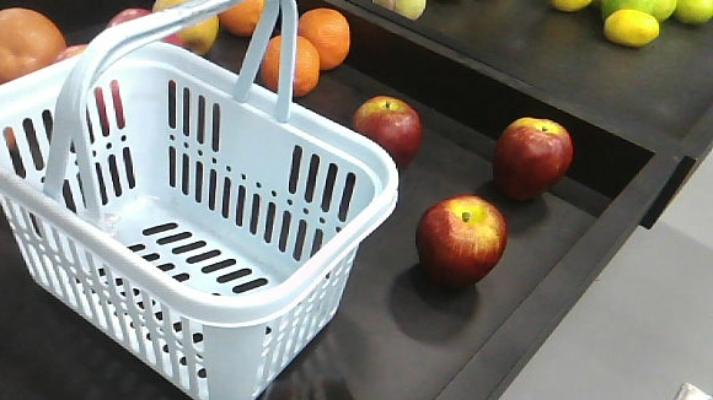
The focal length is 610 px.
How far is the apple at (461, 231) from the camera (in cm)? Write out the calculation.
Actual span ≈ 7.9 cm
Opposite edges: (461, 194), (461, 286)
Span in the image = 286 - 194 = 92 px
Depth = focal length * actual span / span in the image = 610 * 7.9 / 92 = 52.4 cm
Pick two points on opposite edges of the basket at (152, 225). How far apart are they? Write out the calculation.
Actual span ≈ 24.5 cm
Opposite edges: (48, 290), (326, 119)
Span in the image = sqrt((326 - 48)^2 + (290 - 119)^2) = 326 px
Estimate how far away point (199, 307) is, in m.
0.32
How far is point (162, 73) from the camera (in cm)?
50.3
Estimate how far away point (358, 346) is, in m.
0.50
